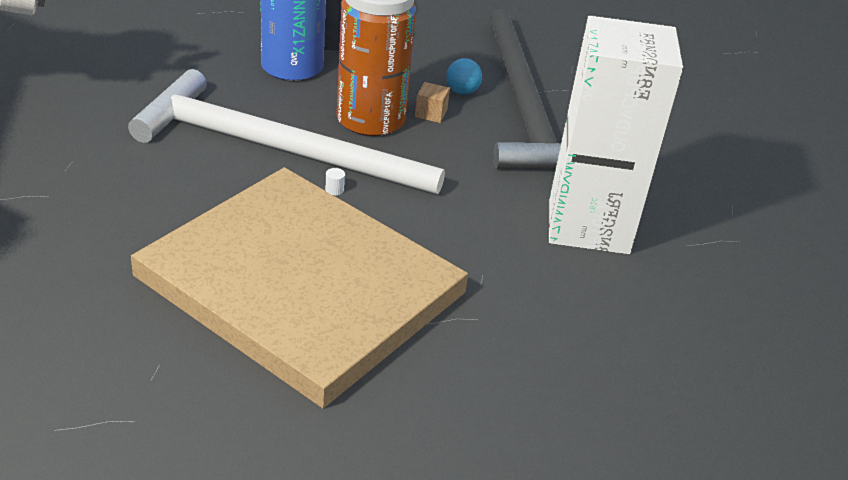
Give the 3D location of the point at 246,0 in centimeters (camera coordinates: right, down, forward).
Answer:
(-22.2, -29.9, 128.9)

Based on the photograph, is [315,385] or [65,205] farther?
[65,205]

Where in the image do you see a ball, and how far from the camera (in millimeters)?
(464, 76), 1133 millimeters

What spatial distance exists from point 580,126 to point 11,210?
1.683 ft

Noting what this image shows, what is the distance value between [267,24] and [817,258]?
24.06 inches

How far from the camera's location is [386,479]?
73.8 centimetres

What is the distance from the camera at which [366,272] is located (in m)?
0.87

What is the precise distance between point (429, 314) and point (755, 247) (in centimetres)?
34.4

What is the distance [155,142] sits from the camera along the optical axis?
1034 millimetres

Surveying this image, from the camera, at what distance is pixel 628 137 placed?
885 mm

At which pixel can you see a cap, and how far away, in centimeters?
[335, 181], 98.3 centimeters

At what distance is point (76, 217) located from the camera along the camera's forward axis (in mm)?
932

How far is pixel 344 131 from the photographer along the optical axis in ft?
3.55

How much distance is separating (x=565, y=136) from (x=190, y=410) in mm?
417

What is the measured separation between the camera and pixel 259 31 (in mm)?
1230

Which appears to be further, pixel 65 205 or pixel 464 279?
pixel 65 205

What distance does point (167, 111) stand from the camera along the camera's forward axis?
104.3 cm

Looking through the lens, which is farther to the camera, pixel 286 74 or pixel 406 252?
pixel 286 74

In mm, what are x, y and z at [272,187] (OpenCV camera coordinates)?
(-140, -49, 955)
